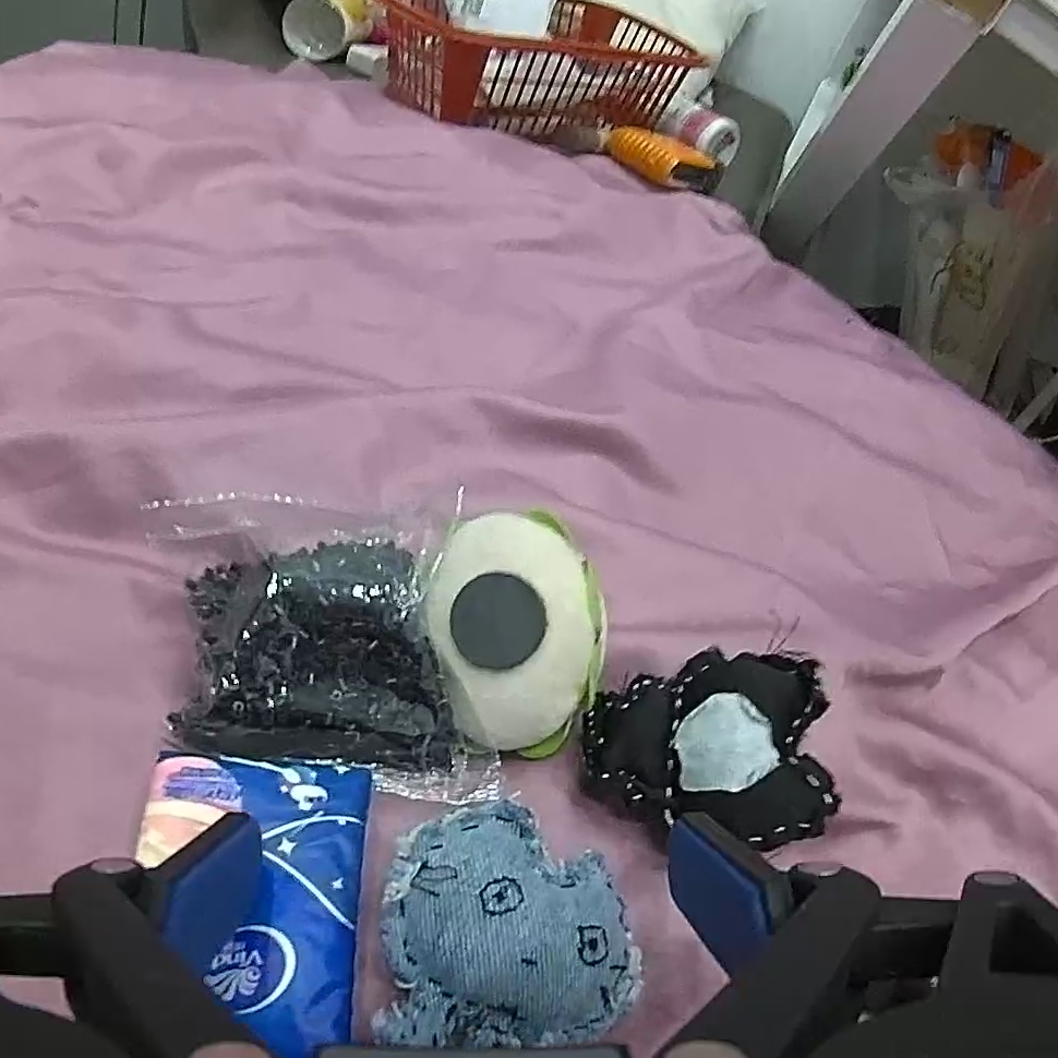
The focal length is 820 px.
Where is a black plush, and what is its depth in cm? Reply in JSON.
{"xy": [718, 757], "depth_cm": 19.1}
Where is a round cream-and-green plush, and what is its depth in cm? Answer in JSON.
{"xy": [516, 637], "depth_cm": 19.6}
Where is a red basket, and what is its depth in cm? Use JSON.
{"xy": [532, 59], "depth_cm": 38.2}
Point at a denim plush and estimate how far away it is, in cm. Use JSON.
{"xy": [511, 932], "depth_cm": 16.3}
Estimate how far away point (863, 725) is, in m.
0.23
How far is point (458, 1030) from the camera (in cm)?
15.6
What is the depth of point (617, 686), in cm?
21.4
